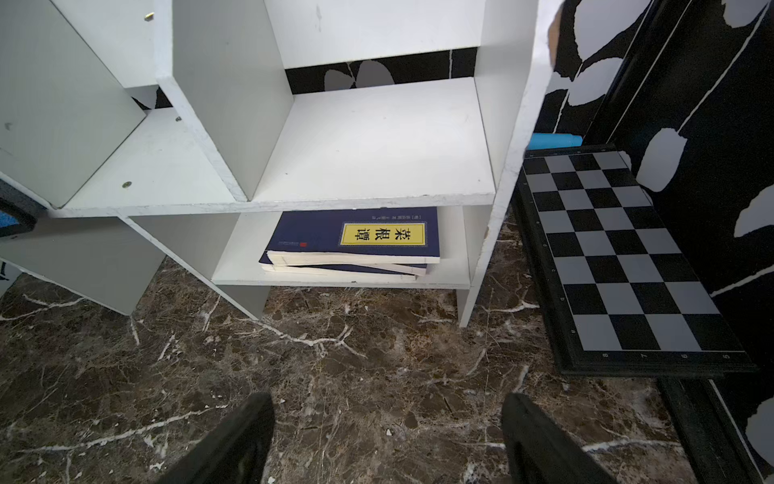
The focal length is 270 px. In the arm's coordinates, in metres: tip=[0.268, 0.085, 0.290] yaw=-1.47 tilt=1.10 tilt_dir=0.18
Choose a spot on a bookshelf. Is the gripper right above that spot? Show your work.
Bookshelf: at (251, 152)
Where the gripper would land: (420, 445)
Offset right in the image ~ -0.108 m
Offset up in the image ~ 0.167 m
Image right, in the arm's axes = (cos(yaw), sin(yaw)) = (cos(-1.47), sin(-1.47)) = (0.101, -0.995)
Image up, in the arm's axes = (-sin(yaw), cos(yaw)) = (0.995, 0.101)
Move = offset right * image right + offset up * image up = -0.108 * (0.101, -0.995) + 0.167 * (0.995, 0.101) = (0.155, 0.124) m
Target = tip + move = (0.268, 0.085) + (0.155, 0.124) = (0.423, 0.209) m
Distance to move = sqrt(0.155**2 + 0.124**2) = 0.198 m
Lined up (within 0.02 m)? 0.198 >= 0.02, so no
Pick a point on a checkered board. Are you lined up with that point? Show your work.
Checkered board: at (633, 315)
Where the gripper would land: (420, 445)
Offset right in the image ~ 0.266 m
Offset up in the image ~ 0.122 m
Image right, in the arm's axes = (cos(yaw), sin(yaw)) = (cos(-1.47), sin(-1.47)) = (0.101, -0.995)
Image up, in the arm's axes = (-sin(yaw), cos(yaw)) = (0.995, 0.101)
Move = offset right * image right + offset up * image up = 0.266 * (0.101, -0.995) + 0.122 * (0.995, 0.101) = (0.148, -0.252) m
Target = tip + move = (0.268, 0.085) + (0.148, -0.252) = (0.416, -0.167) m
Distance to move = sqrt(0.148**2 + (-0.252)**2) = 0.292 m
Lined up (within 0.02 m)? 0.292 >= 0.02, so no
